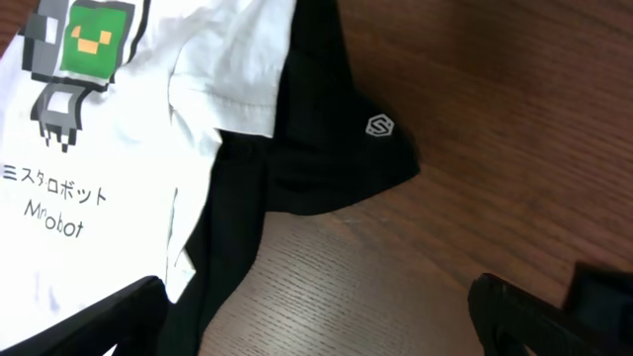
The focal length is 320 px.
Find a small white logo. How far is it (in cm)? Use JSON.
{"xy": [381, 125], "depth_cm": 21.9}
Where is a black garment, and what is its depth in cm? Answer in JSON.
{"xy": [309, 172], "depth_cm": 22.0}
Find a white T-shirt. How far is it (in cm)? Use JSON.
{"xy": [111, 141], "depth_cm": 22.7}
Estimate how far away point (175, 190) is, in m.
0.229
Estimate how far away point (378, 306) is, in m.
0.231
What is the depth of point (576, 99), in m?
0.212
